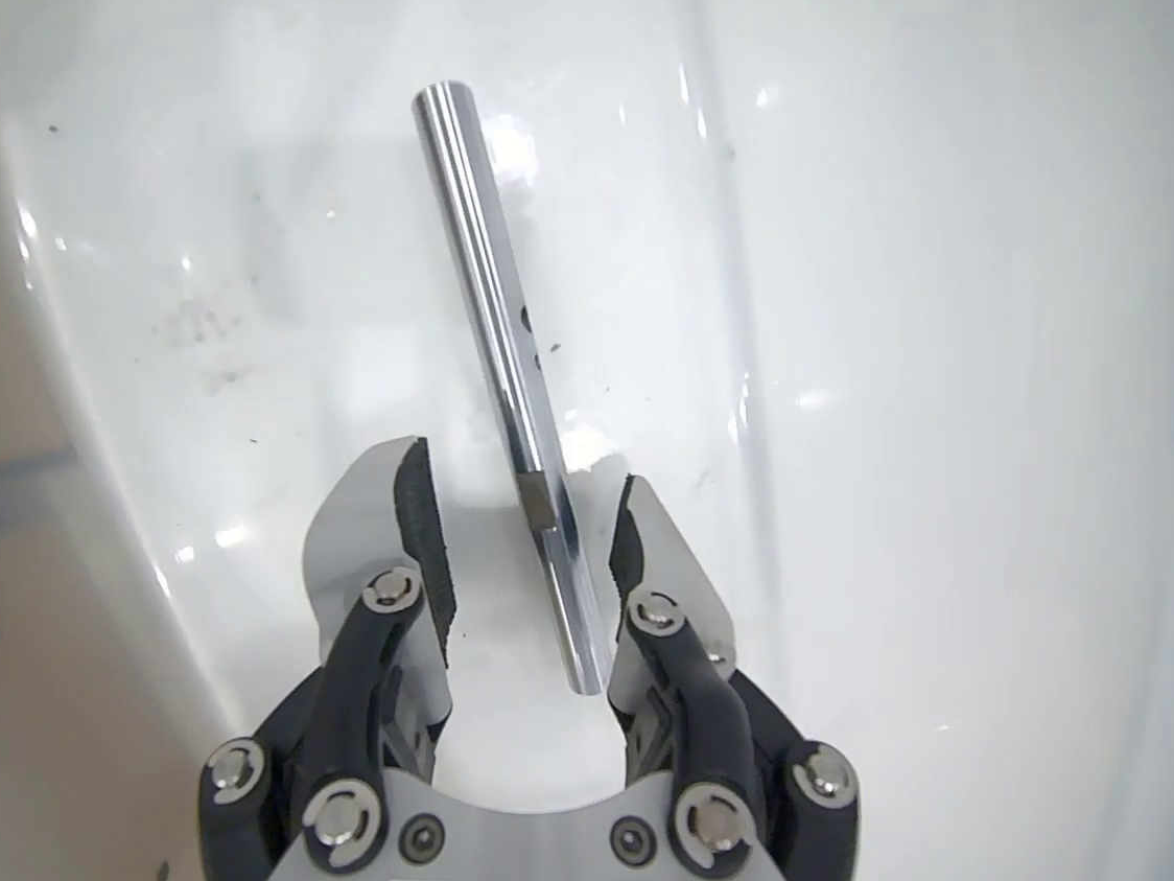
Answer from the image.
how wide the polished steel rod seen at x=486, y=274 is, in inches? The polished steel rod seen at x=486, y=274: about 0.5 in.
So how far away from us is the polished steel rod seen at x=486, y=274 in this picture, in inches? The depth is 4.3 in.
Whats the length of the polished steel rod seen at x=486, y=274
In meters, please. 0.148 m end to end.
